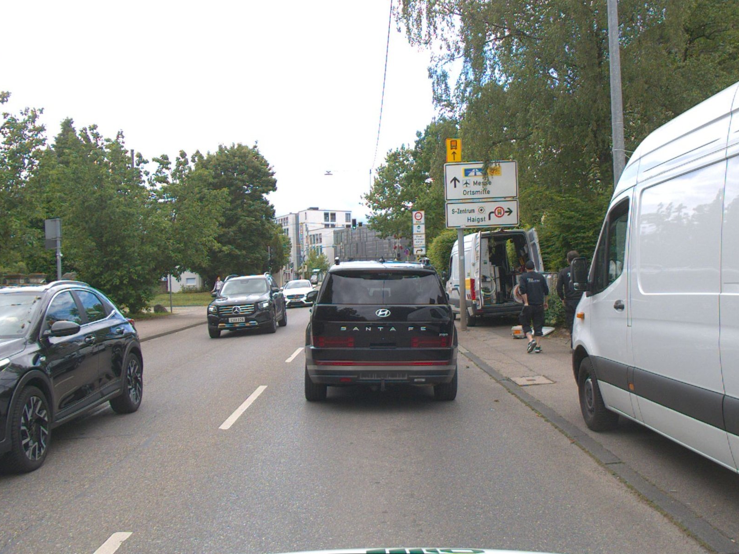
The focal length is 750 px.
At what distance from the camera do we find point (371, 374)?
8.51 meters

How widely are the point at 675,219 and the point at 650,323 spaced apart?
81cm

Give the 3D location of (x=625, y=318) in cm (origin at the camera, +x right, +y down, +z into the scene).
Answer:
(214, 33, 619)

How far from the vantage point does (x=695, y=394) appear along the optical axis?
16.0 ft

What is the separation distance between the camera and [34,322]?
7.43 meters

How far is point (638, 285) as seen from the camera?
5.92 meters

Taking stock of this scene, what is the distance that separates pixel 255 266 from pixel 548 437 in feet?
207

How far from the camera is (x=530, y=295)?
14.0m

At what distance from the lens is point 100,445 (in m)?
6.87

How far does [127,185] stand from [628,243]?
2778 cm

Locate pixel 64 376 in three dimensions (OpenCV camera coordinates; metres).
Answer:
(-2.71, 0.85, 6.71)

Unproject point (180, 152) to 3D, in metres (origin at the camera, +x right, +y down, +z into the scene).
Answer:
(-7.95, -5.02, 31.59)

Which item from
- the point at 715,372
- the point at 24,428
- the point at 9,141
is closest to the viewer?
the point at 715,372

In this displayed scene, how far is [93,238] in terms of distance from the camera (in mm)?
30646

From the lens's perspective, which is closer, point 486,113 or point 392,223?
point 486,113

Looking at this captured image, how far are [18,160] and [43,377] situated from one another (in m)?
15.3

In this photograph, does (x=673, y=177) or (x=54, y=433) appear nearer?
(x=673, y=177)

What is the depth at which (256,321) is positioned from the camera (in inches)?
821

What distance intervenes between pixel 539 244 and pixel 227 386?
11.8 meters

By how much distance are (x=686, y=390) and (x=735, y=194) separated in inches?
53.7

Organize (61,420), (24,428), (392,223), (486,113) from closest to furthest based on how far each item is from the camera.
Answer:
(24,428) → (61,420) → (486,113) → (392,223)

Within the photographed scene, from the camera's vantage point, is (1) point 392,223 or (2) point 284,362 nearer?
(2) point 284,362

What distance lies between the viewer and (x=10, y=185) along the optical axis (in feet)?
69.7
